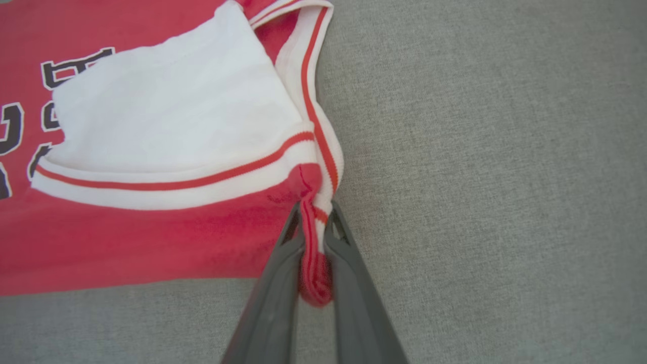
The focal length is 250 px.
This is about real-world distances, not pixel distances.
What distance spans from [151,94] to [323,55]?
0.347ft

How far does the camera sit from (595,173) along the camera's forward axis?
13.2cm

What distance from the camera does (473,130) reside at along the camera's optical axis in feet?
0.457

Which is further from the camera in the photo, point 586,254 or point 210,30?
point 210,30

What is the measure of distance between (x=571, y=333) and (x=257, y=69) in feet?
0.721

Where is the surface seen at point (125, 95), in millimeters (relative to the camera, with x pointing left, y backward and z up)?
(119, -143, 63)

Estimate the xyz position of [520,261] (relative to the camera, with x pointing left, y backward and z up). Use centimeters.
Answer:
(-10.5, -12.9, -3.2)

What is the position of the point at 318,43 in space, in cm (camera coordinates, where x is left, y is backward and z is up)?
(0.4, -15.0, 9.6)

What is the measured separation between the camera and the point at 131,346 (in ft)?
0.452

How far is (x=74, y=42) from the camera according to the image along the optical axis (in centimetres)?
16.1

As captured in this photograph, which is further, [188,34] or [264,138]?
[188,34]

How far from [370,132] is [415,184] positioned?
0.126 feet

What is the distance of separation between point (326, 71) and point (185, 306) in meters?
0.159

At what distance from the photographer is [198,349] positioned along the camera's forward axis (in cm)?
13.6

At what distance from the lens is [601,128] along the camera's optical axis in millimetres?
136

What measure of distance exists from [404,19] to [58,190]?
23.1cm

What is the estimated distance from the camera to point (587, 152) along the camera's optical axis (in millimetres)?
134

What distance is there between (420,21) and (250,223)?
0.529ft

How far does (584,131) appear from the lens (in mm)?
136

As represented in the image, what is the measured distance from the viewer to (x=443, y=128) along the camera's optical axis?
14.0 centimetres
